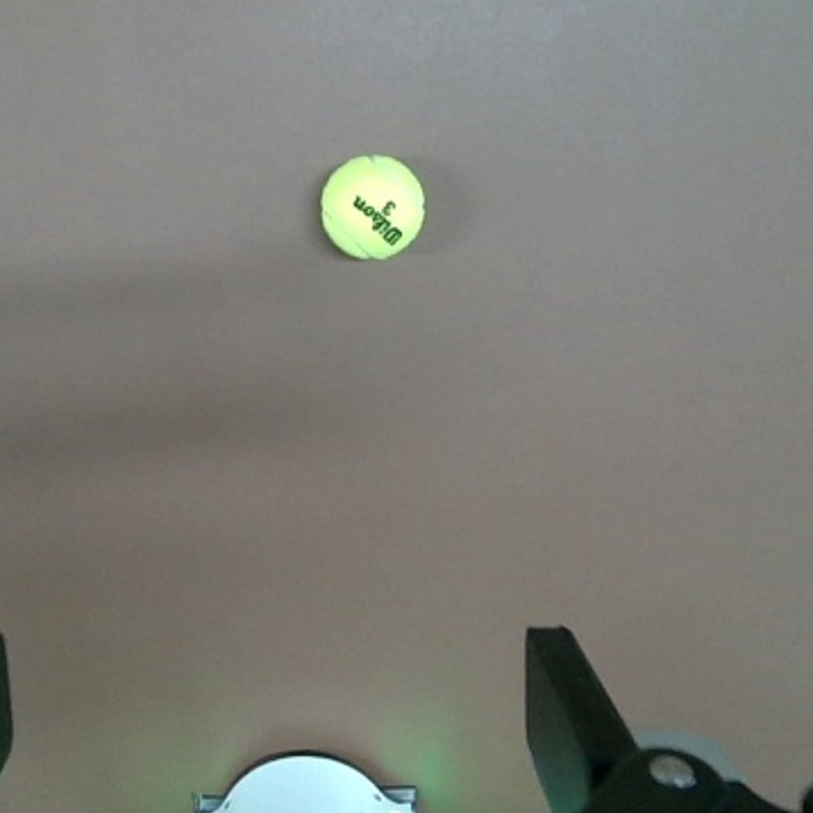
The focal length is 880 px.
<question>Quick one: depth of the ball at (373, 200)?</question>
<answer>The estimated depth of the ball at (373, 200) from the camera is 22.0 inches.</answer>
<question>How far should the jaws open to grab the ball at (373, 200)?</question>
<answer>The width of the ball at (373, 200) is 2.6 inches.</answer>
